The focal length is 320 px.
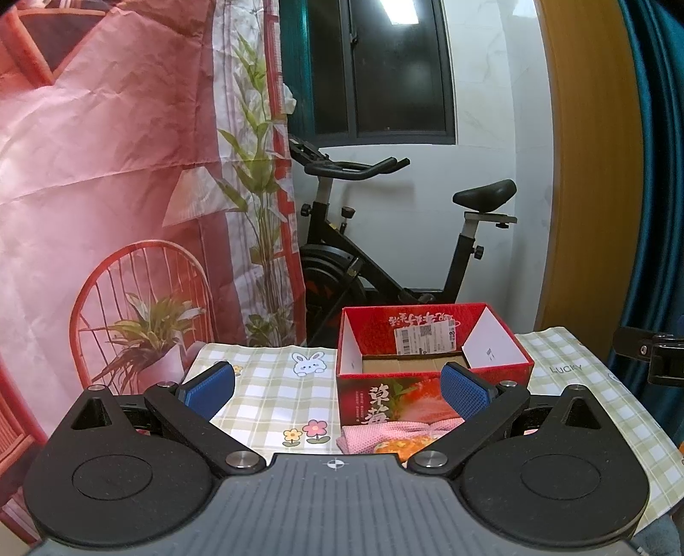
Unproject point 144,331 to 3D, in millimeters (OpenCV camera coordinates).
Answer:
(-403, 87, 574)

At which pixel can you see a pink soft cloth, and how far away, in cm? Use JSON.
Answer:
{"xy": [385, 434], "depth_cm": 44.1}

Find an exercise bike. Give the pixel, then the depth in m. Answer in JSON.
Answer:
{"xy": [375, 273], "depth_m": 1.298}

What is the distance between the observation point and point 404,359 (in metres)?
0.670

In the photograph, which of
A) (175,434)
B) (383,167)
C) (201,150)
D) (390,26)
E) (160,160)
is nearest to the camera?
(175,434)

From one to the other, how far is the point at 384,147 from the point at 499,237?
677mm

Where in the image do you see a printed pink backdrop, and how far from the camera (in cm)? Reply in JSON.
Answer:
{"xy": [107, 193], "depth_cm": 45.6}

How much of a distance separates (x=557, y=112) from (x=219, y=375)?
968 millimetres

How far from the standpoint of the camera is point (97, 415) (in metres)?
0.075

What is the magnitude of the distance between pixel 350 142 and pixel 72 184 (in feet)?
4.372

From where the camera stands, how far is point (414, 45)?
1232 mm

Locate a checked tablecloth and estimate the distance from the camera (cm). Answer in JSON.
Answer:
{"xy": [274, 394], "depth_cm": 59.5}

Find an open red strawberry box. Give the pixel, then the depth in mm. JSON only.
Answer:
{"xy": [432, 342], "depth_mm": 658}

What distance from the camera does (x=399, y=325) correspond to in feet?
2.135

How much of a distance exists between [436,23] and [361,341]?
5.161 ft

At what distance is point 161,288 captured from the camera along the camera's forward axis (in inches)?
24.34

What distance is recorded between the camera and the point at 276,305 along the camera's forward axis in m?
1.111

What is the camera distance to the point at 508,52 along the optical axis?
97.6 cm

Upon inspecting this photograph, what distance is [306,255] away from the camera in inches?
52.27

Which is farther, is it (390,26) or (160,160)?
(390,26)

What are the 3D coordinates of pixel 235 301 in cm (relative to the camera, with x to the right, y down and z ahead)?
(-29.8, 3.5, 89.2)
